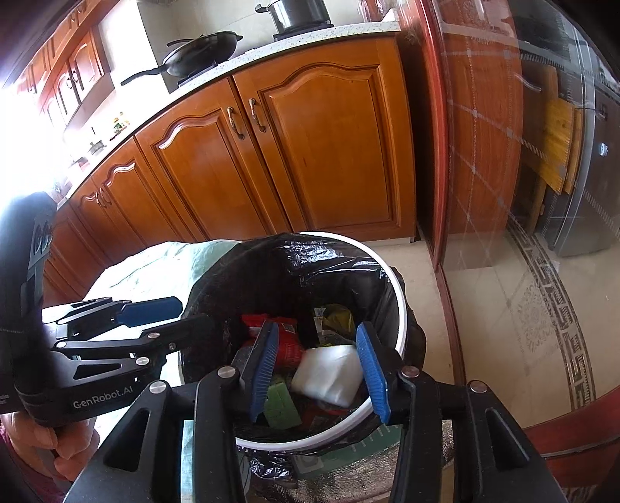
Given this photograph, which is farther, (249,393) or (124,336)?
(124,336)

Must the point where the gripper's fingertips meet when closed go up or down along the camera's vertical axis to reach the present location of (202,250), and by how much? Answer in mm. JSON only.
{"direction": "up", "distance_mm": 60}

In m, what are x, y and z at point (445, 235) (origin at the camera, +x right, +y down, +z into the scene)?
(0.389, -0.092, 0.633)

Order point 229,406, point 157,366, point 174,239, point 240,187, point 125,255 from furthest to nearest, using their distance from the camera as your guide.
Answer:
point 125,255 > point 174,239 > point 240,187 > point 157,366 > point 229,406

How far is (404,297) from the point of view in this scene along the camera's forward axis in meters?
0.160

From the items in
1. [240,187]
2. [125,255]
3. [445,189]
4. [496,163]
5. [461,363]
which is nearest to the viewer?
[496,163]

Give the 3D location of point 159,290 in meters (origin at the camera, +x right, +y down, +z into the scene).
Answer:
(-0.237, 0.038, 0.306)

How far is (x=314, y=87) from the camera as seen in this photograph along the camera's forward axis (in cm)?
49.8

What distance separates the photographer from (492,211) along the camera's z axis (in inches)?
12.11

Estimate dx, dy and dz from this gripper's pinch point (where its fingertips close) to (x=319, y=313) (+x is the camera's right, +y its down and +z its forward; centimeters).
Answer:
(0.4, 2.2, 15.5)

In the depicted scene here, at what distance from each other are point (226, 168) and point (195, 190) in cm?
17.0

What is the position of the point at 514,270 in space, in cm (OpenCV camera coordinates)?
(29.0, 0.7, 25.6)

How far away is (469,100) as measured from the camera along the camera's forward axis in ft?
0.887

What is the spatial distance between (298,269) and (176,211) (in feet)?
2.793

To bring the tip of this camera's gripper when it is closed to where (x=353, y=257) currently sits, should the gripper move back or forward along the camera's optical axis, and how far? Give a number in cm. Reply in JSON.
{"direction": "forward", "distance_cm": 8.3}

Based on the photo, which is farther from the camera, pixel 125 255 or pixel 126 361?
pixel 125 255

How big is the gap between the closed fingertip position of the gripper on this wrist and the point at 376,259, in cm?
9.1

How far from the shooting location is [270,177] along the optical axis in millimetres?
724

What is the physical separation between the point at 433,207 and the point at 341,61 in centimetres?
51.8

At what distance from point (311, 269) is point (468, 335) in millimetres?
453

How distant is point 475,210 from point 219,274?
0.453m

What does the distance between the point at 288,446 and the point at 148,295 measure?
1.047 feet

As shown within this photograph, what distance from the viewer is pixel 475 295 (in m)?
0.419

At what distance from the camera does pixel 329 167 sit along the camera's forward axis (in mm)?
681

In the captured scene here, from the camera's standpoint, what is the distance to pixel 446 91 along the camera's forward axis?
0.347 m

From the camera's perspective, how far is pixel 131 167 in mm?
694

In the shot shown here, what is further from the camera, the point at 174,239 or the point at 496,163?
the point at 174,239
